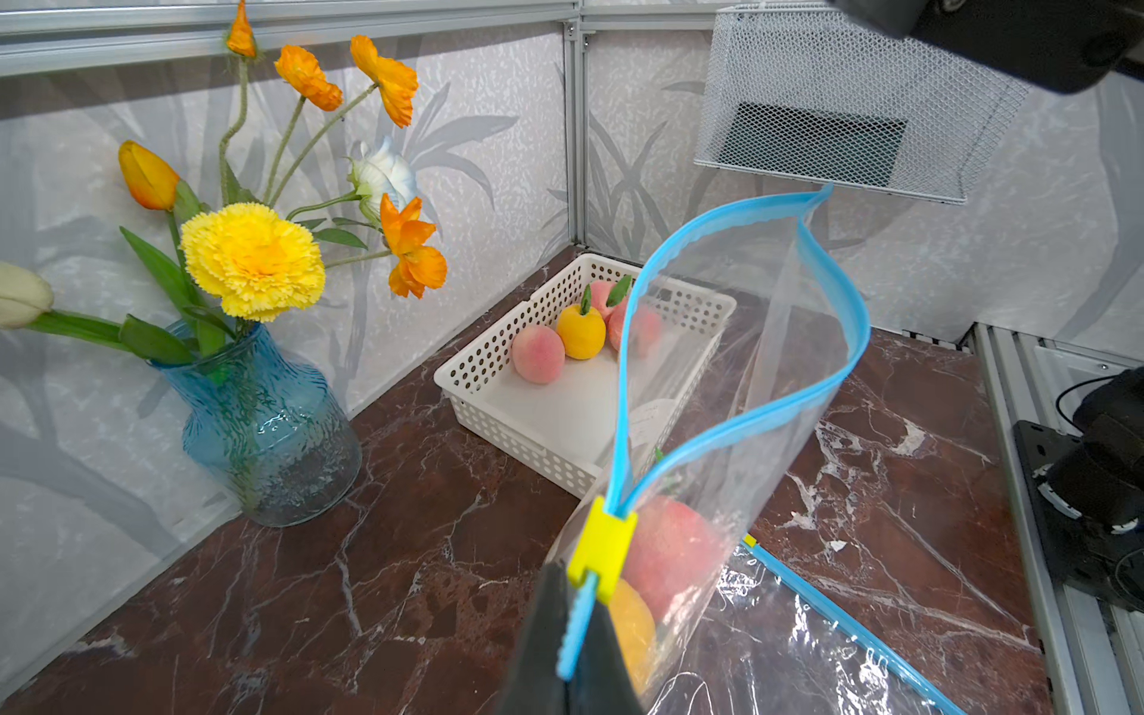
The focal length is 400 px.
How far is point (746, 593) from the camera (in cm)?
36.4
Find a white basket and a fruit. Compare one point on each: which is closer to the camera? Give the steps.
White basket: pixel (542, 443), depth ≈ 39.0 cm
Fruit: pixel (538, 346), depth ≈ 52.7 cm
Compare the depths: 39.0 < 52.7
Answer: white basket
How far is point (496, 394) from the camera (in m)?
0.549
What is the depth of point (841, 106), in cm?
55.9
